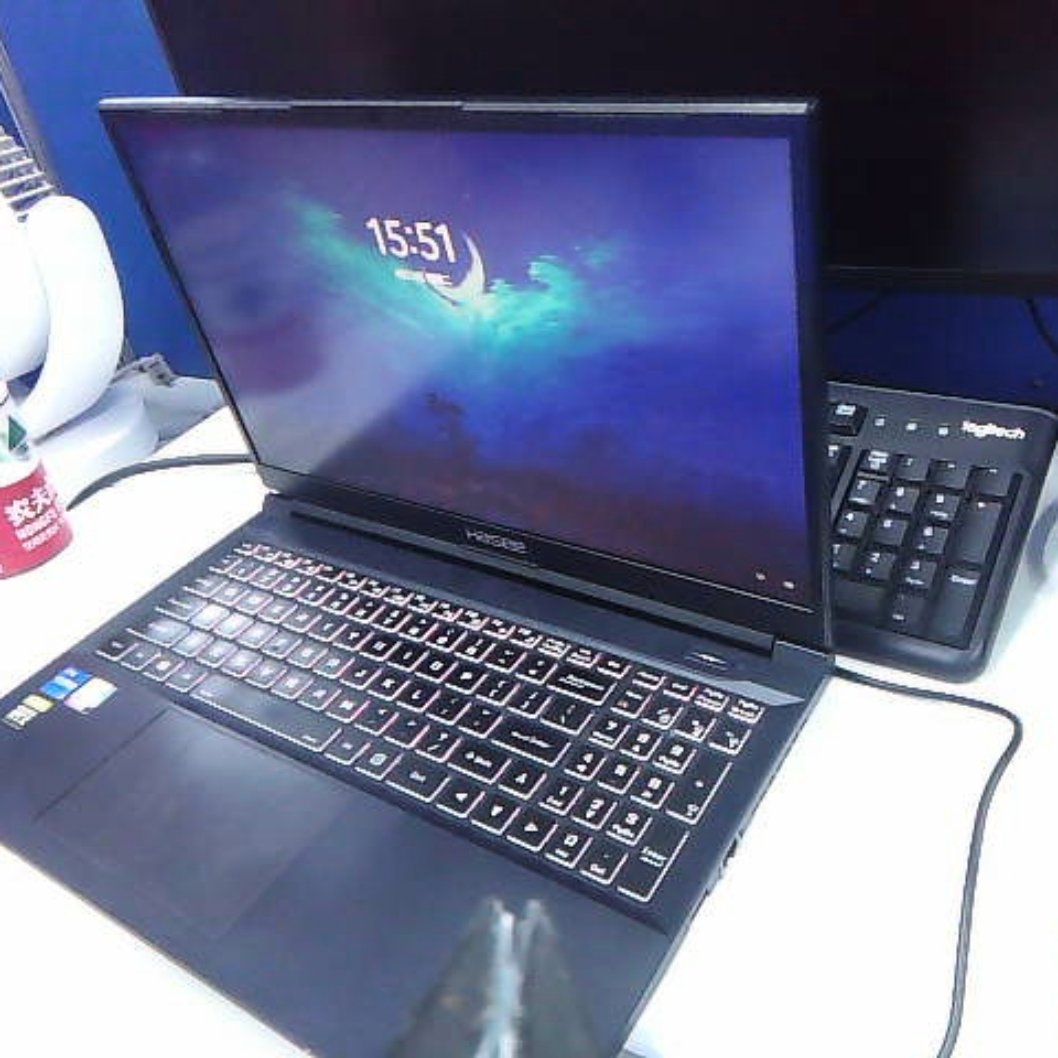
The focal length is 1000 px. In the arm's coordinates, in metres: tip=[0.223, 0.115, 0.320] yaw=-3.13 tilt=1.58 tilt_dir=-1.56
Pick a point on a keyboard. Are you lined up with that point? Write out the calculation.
Keyboard: pixel (918, 523)
Spot straight below the gripper: below the image
Error right in the image ≈ 0.129 m
Error up in the image ≈ 0.358 m
Image right, in the arm's axes = (cos(yaw), sin(yaw)) = (cos(-3.13), sin(-3.13)) = (-1.000, -0.012)
Image up, in the arm's axes = (-sin(yaw), cos(yaw)) = (0.012, -1.000)
Move = error right × image right + error up × image up = 0.129 × (-1.000, -0.012) + 0.358 × (0.012, -1.000) = (-0.125, -0.360) m
New position = tip + move = (0.223, 0.115) + (-0.125, -0.360) = (0.098, -0.245) m
Distance to move = √((-0.125)² + (-0.360)²) = 0.381 m
Lined up (within 0.02 m)? 0.381 ≥ 0.02, so no
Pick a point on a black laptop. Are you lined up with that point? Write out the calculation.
Black laptop: pixel (419, 728)
Spot straight below the gripper: below the image
Error right in the image ≈ -0.108 m
Error up in the image ≈ 0.270 m
Image right, in the arm's axes = (cos(yaw), sin(yaw)) = (cos(-3.13), sin(-3.13)) = (-1.000, -0.012)
Image up, in the arm's axes = (-sin(yaw), cos(yaw)) = (0.012, -1.000)
Move = error right × image right + error up × image up = -0.108 × (-1.000, -0.012) + 0.270 × (0.012, -1.000) = (0.111, -0.269) m
New position = tip + move = (0.223, 0.115) + (0.111, -0.269) = (0.334, -0.154) m
Distance to move = √(0.111² + (-0.269)²) = 0.291 m
Lined up (within 0.02 m)? 0.291 ≥ 0.02, so no
